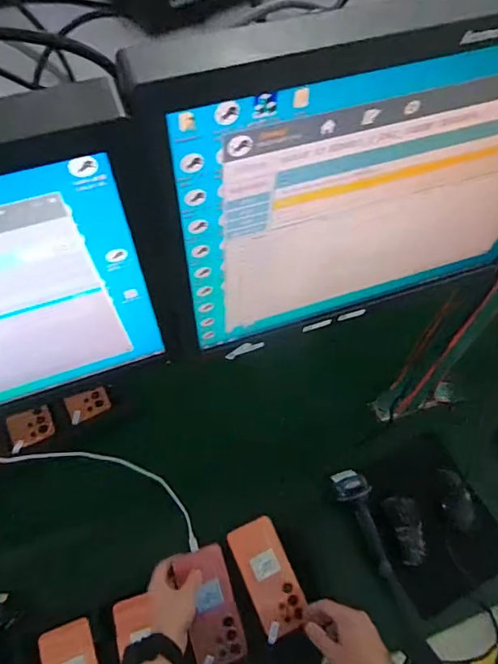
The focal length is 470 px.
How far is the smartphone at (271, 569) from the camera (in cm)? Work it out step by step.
Edge pixels: (245, 523), (292, 631)
Physical size parallel to the image plane ~ 18.5 cm
Size in the image = sqrt((292 - 245)**2 + (631 - 523)**2) = 118 px
Distance from the camera = focal length * physical size / size in the image = 470 * 18.5 / 118 = 73.7 cm
